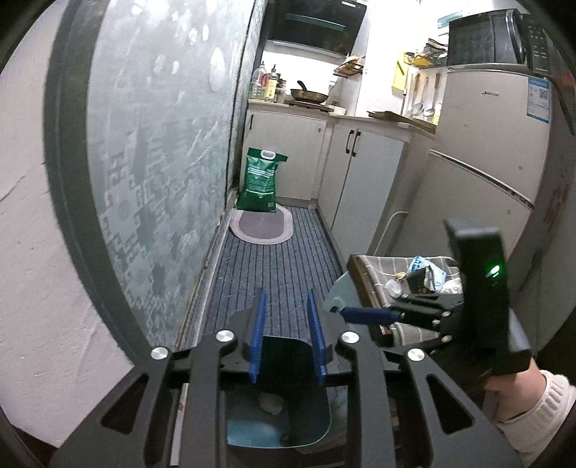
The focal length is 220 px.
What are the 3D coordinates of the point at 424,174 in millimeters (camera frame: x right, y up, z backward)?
(475, 219, -628)

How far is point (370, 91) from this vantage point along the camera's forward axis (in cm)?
120.5

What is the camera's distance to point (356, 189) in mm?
982

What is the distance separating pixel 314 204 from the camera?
1.68m

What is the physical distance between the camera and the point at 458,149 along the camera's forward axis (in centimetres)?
42.9

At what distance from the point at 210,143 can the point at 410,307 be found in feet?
2.25

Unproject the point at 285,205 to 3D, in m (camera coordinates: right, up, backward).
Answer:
(-0.001, 0.248, -1.665)

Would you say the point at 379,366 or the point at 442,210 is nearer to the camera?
the point at 379,366

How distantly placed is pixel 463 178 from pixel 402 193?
10.48 inches

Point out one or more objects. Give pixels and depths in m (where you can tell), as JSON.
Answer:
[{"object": "grey plastic stool", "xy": [338, 292], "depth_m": 0.411}, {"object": "crumpled white scrap", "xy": [270, 403], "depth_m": 0.482}, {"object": "fridge", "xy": [478, 154]}, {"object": "striped floor mat", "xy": [273, 273], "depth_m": 0.998}, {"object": "teal bin", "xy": [277, 428]}, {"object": "checked cloth", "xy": [382, 268], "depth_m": 0.363}]

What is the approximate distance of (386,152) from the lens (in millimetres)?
722

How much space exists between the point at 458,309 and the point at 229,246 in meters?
1.07

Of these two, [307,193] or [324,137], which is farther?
[307,193]

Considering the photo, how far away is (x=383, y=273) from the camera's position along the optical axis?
357mm

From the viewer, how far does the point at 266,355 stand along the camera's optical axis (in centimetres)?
42.9

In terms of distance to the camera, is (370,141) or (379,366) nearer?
(379,366)

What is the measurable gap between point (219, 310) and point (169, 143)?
615 millimetres

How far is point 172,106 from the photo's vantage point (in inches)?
12.10
